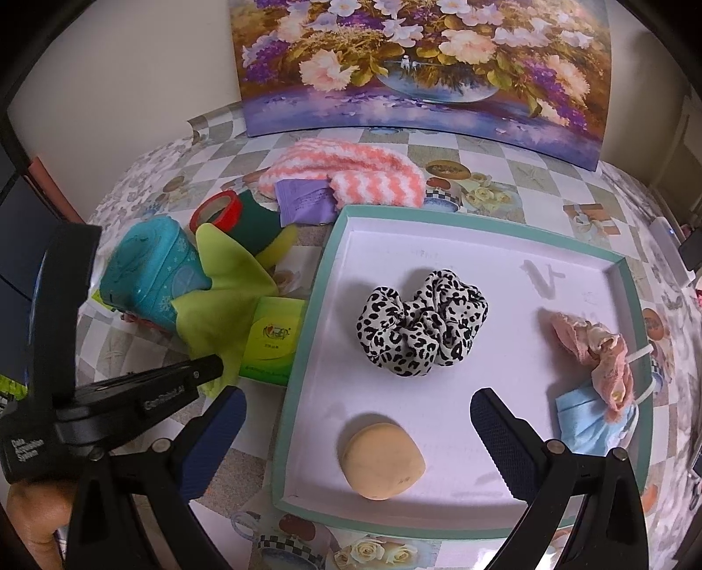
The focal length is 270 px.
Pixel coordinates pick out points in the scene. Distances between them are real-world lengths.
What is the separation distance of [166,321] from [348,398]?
0.507 ft

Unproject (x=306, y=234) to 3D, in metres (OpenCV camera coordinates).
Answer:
(-0.047, -0.071, 0.248)

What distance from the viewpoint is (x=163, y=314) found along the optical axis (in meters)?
0.17

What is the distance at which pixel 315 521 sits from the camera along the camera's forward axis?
120 millimetres

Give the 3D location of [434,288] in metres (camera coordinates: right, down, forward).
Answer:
(0.054, -0.014, 0.179)

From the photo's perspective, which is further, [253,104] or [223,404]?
[253,104]

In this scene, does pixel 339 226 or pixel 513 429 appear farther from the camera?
pixel 339 226

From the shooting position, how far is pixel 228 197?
0.755 ft

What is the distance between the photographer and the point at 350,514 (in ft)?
0.46

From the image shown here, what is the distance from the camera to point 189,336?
0.18m

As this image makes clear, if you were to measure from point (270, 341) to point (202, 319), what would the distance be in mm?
59

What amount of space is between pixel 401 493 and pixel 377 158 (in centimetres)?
27.0

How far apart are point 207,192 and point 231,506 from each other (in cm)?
37.4

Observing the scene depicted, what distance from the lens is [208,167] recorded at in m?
0.35

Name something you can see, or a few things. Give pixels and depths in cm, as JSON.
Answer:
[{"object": "leopard scrunchie", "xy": [421, 325], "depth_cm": 15.4}, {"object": "beige puff", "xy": [381, 460], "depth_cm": 14.4}]

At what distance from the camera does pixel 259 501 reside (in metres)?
0.15

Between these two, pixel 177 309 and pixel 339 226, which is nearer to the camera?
pixel 177 309

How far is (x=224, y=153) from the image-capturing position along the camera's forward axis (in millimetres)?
362
